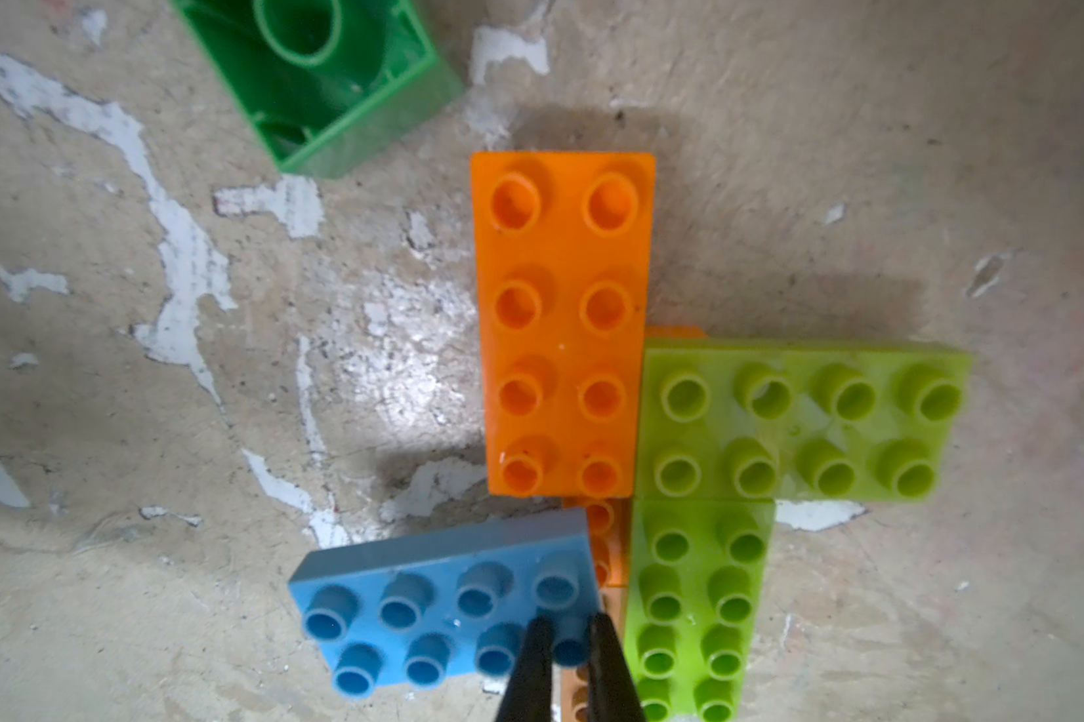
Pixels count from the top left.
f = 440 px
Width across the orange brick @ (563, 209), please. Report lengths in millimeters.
31mm
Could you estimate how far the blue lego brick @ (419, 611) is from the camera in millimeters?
89mm
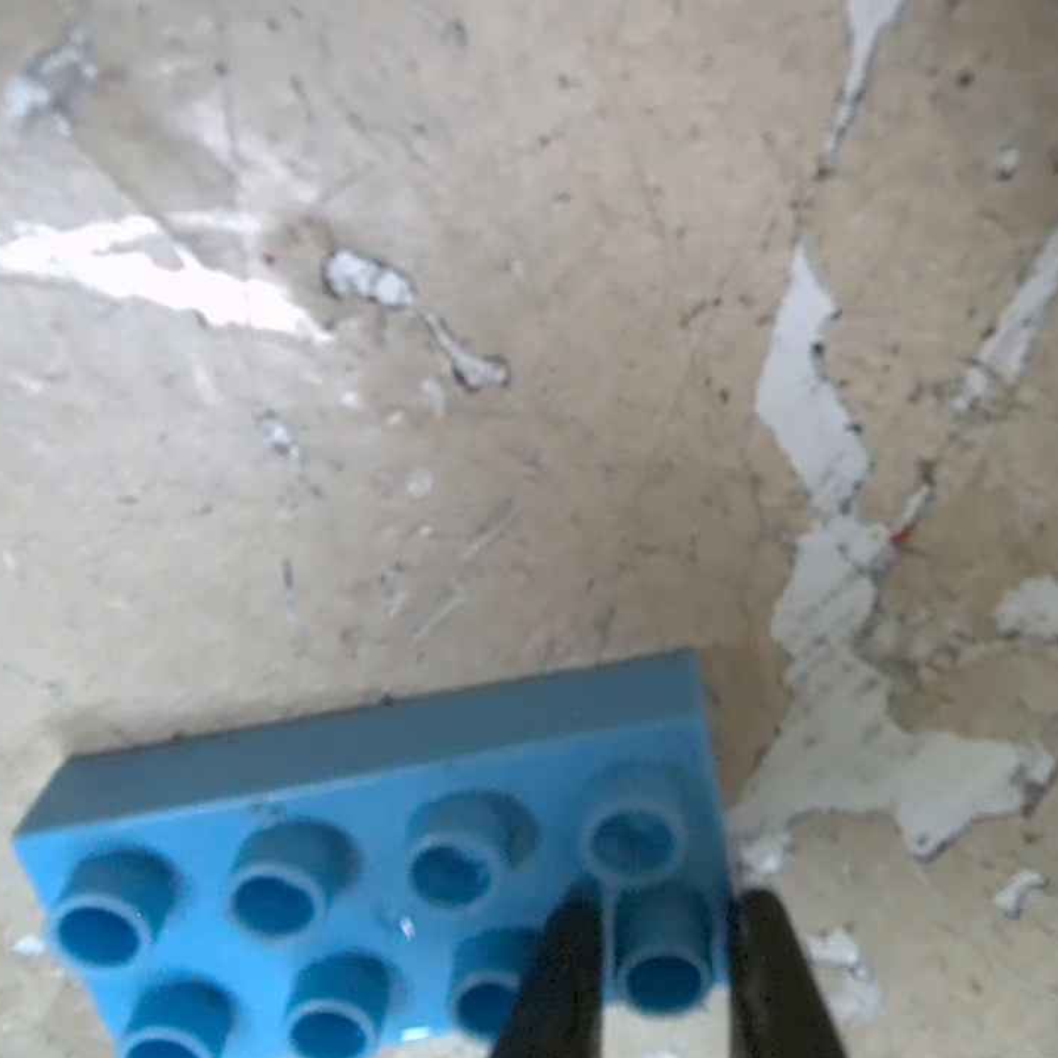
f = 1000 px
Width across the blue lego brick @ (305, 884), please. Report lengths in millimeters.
32mm
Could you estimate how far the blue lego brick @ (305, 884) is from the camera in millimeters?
88mm
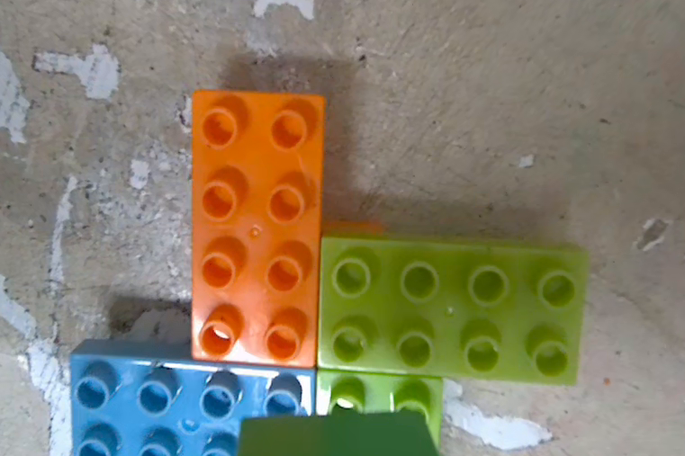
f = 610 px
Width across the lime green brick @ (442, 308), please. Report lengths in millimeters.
32mm
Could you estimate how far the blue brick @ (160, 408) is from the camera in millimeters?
154mm
